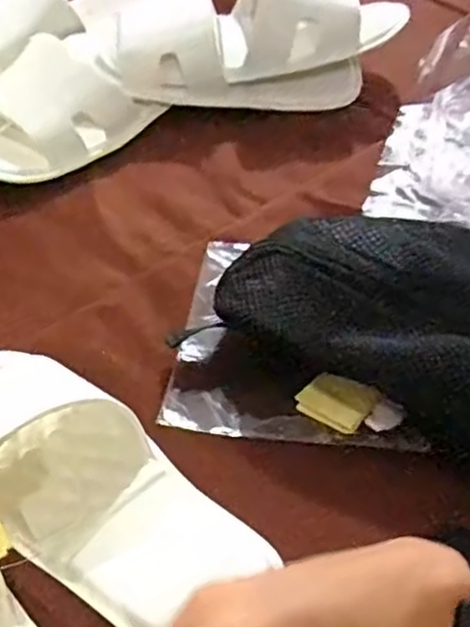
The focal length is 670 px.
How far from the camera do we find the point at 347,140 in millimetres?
640

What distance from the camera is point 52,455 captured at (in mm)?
381

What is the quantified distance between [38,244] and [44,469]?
230mm

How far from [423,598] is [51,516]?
21.2cm

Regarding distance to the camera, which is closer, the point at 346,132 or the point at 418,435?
the point at 418,435

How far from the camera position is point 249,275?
1.480 feet

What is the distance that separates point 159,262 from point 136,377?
0.386ft

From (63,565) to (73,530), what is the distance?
0.070 ft

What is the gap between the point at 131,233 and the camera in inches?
21.64

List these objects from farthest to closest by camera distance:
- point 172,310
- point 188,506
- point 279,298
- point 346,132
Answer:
point 346,132 → point 172,310 → point 279,298 → point 188,506

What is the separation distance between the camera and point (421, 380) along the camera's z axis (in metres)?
0.403

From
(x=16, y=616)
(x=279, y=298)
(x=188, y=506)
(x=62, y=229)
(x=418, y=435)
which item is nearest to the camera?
(x=16, y=616)

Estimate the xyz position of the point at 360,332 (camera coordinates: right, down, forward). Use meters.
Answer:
(0.077, 0.015, 0.425)

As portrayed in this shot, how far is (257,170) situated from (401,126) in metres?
0.132

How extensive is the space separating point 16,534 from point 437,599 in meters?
0.224

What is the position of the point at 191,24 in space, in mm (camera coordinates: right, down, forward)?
(-39, -240, 639)

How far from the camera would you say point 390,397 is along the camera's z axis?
406 millimetres

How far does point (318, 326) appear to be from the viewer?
433mm

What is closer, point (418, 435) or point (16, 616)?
point (16, 616)

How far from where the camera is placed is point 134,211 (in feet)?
1.875

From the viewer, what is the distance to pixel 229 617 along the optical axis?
8.64 inches

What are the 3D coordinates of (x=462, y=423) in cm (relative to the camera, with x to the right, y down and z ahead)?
(13.1, 6.5, 38.8)
